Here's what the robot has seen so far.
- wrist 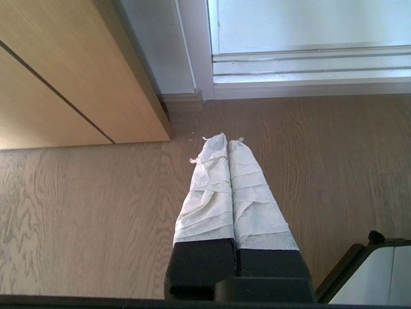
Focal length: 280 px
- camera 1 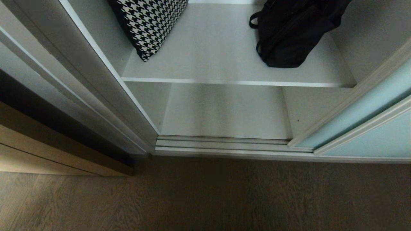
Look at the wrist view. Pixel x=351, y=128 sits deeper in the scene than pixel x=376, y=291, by 14.0 inches.
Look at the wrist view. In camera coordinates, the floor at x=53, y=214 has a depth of 29.4 inches.
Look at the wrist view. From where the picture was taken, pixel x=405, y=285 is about 16.2 inches away.
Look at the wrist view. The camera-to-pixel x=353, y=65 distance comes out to 29.2 inches.
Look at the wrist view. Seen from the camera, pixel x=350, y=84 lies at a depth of 29.7 inches.
